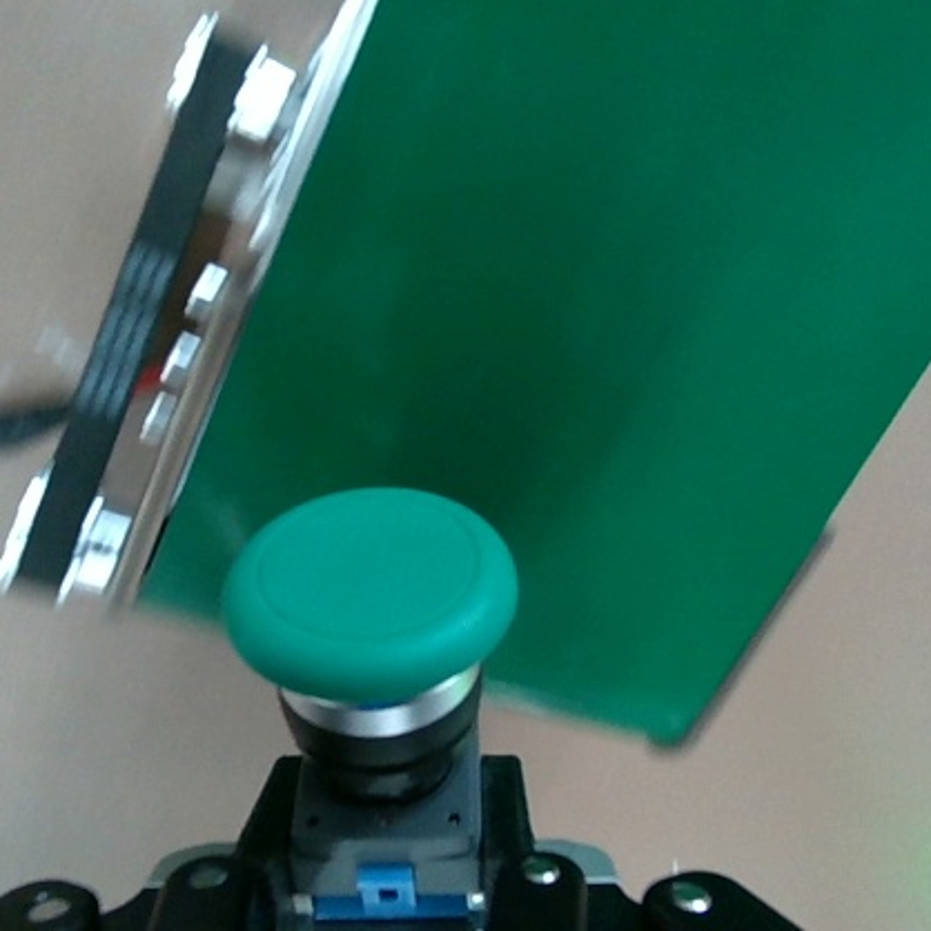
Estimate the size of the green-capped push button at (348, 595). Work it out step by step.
Real size ≈ 3.9 cm
Edge pixels: (226, 595), (515, 595)
Apparent size = 515 - 226 = 289 px
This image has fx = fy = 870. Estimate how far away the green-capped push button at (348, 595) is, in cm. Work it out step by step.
Depth = focal length * real size / apparent size = 870 * 3.9 / 289 = 11.7 cm
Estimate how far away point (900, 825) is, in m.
0.388
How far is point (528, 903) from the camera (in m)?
0.109
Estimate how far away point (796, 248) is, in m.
0.182
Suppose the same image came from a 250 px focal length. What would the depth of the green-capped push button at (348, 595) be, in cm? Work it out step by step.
Depth = focal length * real size / apparent size = 250 * 3.9 / 289 = 3.4 cm
